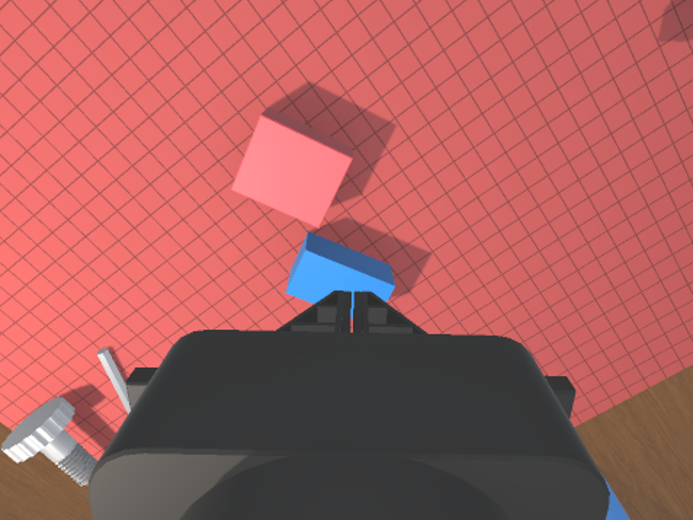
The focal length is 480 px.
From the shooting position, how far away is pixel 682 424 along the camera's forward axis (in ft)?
5.071

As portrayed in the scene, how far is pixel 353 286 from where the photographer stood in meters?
0.309

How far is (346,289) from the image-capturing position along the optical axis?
1.016 feet

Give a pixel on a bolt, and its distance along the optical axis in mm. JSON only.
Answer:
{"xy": [51, 440], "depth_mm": 346}

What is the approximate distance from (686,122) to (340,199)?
8.84 inches

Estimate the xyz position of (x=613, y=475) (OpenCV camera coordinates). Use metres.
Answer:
(0.898, 0.725, 1.632)

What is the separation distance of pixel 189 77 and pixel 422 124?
142 mm

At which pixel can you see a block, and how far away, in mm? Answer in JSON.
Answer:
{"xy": [292, 167], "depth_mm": 275}

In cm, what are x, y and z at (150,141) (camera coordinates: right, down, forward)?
(-12.2, -7.3, 30.0)

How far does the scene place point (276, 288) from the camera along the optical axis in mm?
344

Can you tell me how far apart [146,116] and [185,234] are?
0.078 meters

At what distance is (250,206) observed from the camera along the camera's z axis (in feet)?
1.047

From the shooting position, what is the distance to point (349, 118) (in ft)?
0.974

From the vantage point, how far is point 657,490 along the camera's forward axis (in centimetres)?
166.5

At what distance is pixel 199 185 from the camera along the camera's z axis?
1.025ft

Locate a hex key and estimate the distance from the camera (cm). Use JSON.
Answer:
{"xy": [115, 376], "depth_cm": 36.4}
